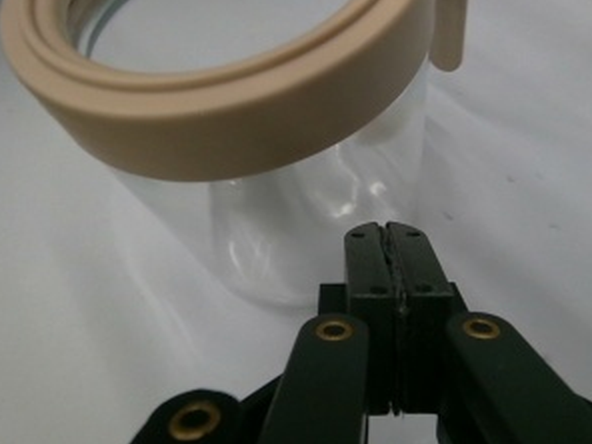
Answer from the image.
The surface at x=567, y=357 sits 118 millimeters from the camera.
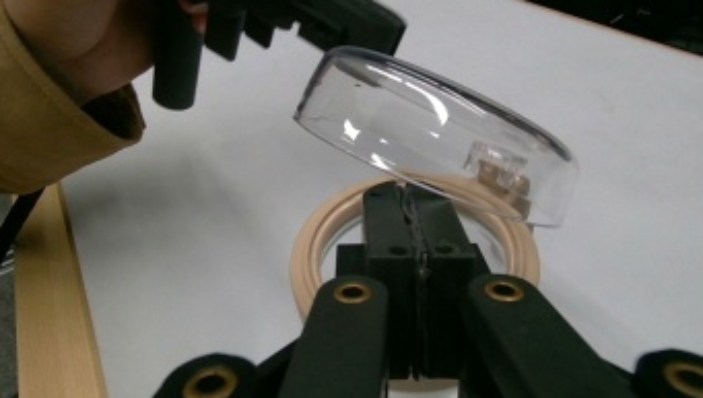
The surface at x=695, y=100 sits 340 millimeters from the camera.
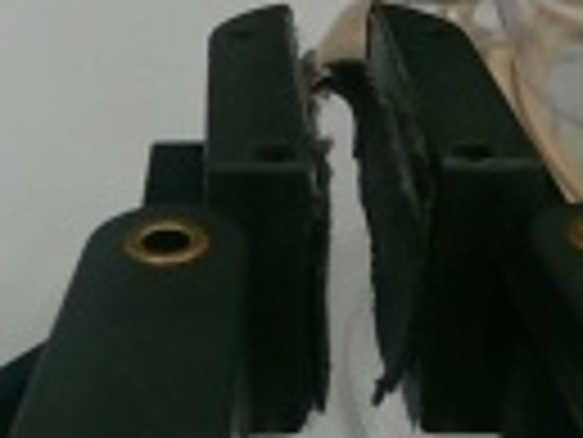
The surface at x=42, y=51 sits 268 millimeters from the camera.
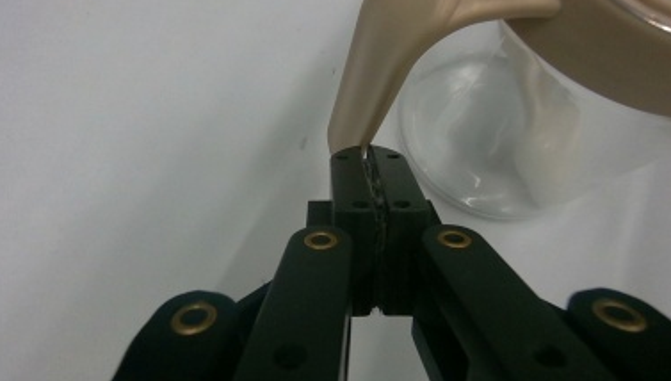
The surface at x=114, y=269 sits 128 millimeters from the camera.
